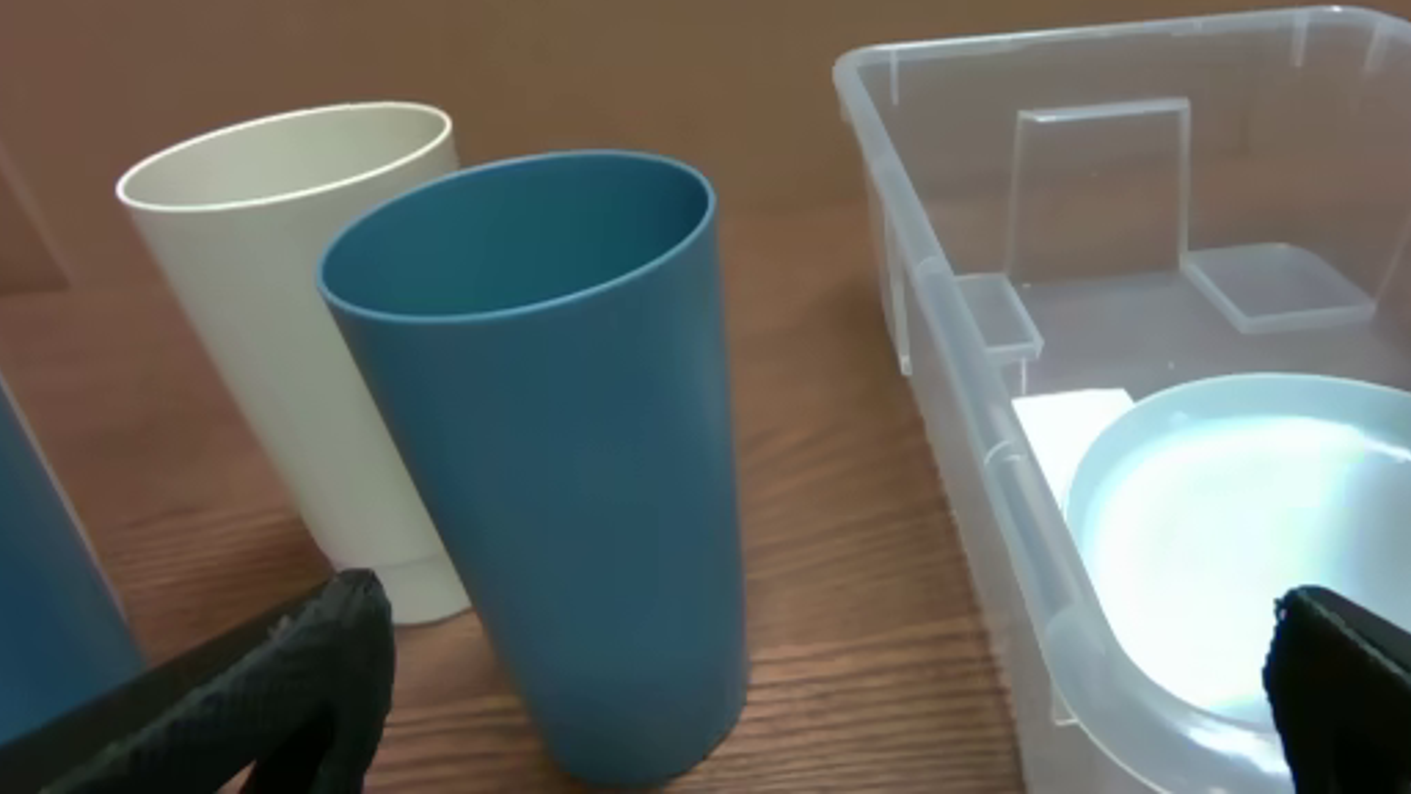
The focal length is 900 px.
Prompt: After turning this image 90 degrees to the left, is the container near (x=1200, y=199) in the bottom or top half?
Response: Top

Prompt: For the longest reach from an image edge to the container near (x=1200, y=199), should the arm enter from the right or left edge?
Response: Left

